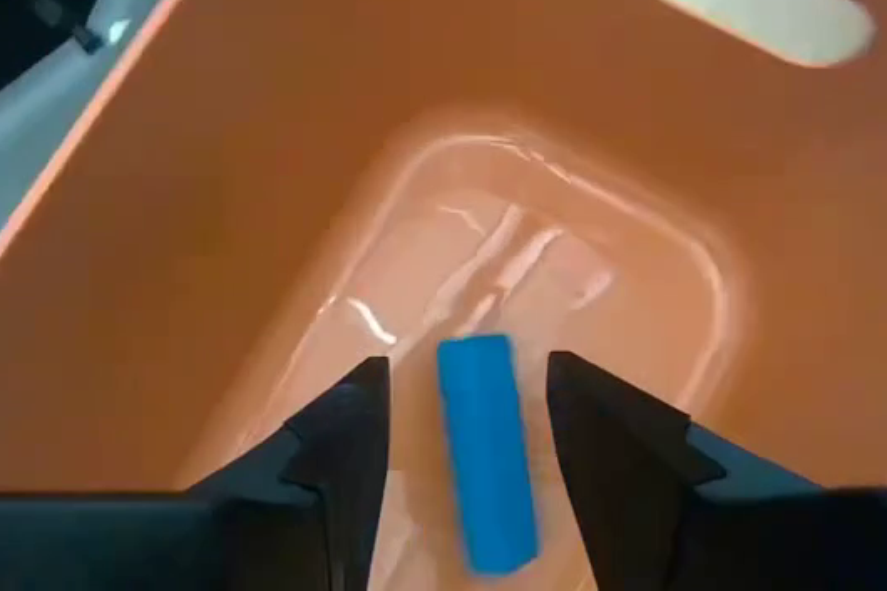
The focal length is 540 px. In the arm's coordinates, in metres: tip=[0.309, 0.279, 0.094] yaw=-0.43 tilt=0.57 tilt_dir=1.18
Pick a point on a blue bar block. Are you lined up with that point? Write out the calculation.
Blue bar block: pixel (479, 387)
Where the gripper would land: (453, 397)
Gap right in the image ≈ 0.008 m
Gap up in the image ≈ 0.004 m
Image right, in the arm's axes = (cos(yaw), sin(yaw)) = (cos(-0.43), sin(-0.43)) = (0.909, -0.417)
Image up, in the arm's axes = (-sin(yaw), cos(yaw)) = (0.417, 0.909)
Move = gap right × image right + gap up × image up = 0.008 × (0.909, -0.417) + 0.004 × (0.417, 0.909) = (0.009, 0.000) m
New position = tip + move = (0.309, 0.279) + (0.009, 0.000) = (0.318, 0.279) m
Length of the move = √(0.009² + 0.000²) = 0.009 m
Lined up (within 0.02 m)? 0.009 < 0.02, so yes
